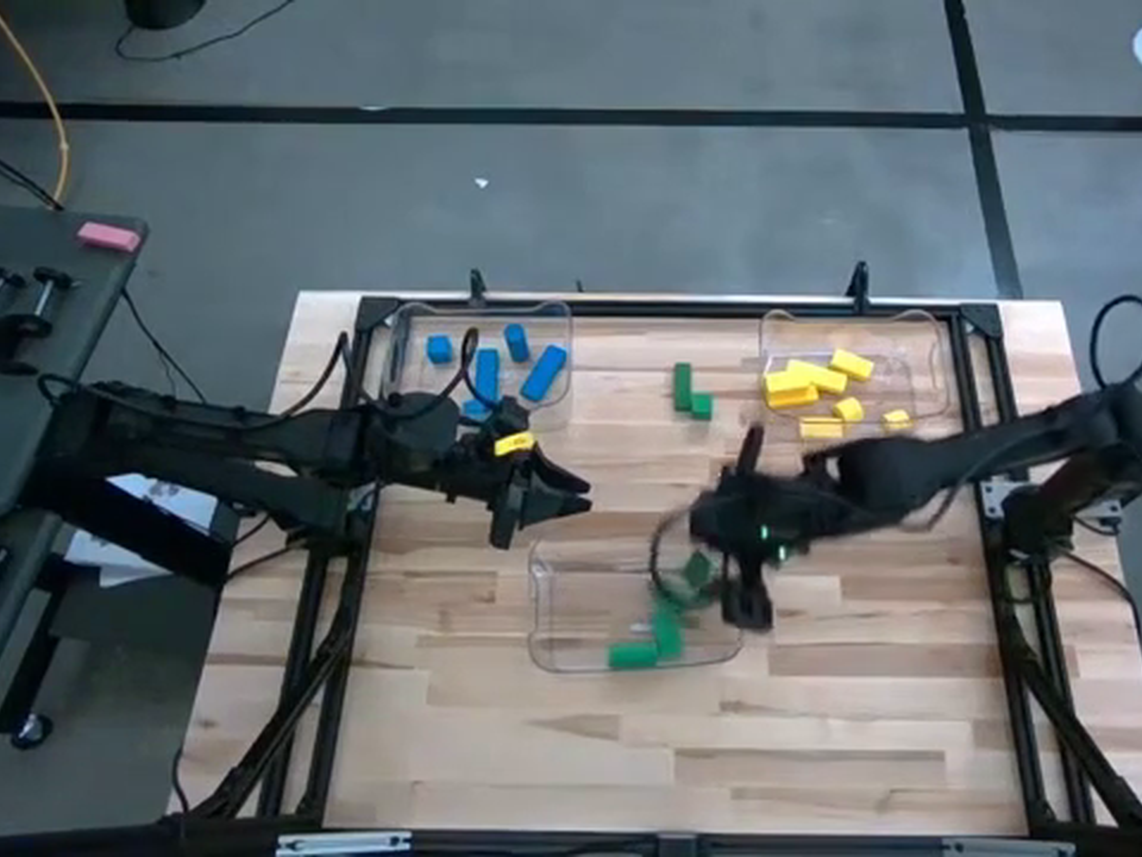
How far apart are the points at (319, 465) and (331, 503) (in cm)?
21.9
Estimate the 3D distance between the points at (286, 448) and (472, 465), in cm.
17.3
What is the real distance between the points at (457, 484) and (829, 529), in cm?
36.7
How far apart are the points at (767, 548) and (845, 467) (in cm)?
12.2
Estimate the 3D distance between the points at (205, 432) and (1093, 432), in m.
0.788
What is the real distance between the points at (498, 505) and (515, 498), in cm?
1.7
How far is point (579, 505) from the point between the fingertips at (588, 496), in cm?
2.5
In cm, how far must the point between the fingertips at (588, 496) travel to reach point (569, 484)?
2.7
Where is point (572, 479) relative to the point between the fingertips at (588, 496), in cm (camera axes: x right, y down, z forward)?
-1.9, -1.8, 0.7
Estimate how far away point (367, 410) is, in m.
0.752
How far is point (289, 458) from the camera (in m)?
0.723
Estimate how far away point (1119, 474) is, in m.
0.664
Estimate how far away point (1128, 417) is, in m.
0.677
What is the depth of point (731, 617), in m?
0.717
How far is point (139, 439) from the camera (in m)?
0.689
